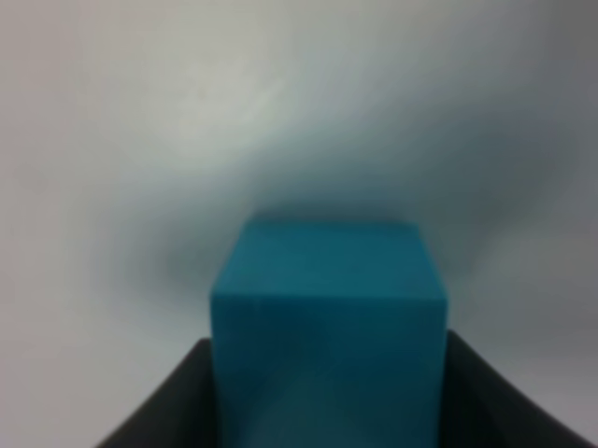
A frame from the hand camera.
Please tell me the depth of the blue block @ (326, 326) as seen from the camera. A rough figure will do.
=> 100 millimeters
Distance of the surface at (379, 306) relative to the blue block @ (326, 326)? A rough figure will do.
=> 10 millimeters
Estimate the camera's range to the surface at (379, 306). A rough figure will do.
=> 99 millimeters
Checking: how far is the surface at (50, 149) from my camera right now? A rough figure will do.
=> 125 millimeters
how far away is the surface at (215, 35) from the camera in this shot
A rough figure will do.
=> 114 millimeters
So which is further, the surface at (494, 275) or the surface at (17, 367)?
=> the surface at (17, 367)
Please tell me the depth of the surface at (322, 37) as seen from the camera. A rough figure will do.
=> 112 millimeters
